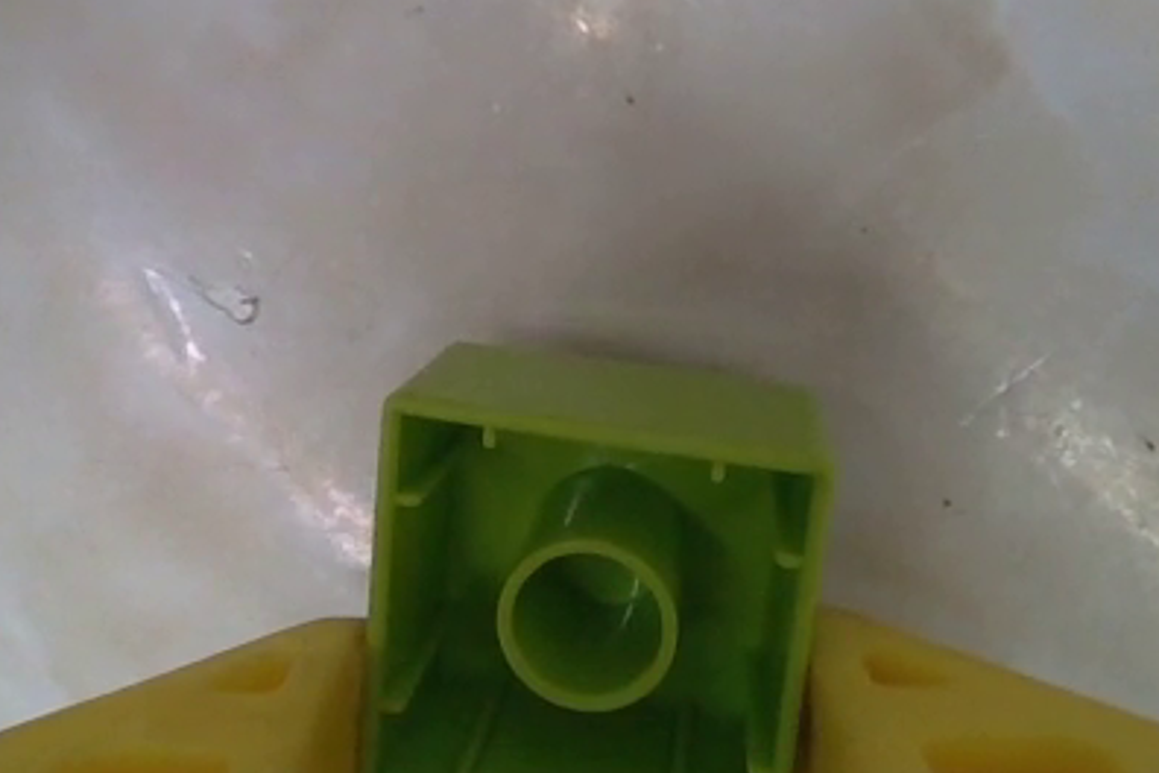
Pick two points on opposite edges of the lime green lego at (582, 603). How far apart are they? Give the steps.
Actual size ≈ 3.2 cm
Opposite edges: (373, 577), (808, 633)
Size in pixels = √((808 - 373)² + (633 - 577)²) = 439 px
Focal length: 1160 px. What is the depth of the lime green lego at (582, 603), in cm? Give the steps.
Depth = focal length · actual size / size in pixels = 1160 · 3.2 / 439 = 8.5 cm
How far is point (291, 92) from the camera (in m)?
0.112
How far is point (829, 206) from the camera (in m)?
0.104
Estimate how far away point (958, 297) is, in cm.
10.3
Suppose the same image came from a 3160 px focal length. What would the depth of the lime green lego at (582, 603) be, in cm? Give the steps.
Depth = focal length · actual size / size in pixels = 3160 · 3.2 / 439 = 23.0 cm
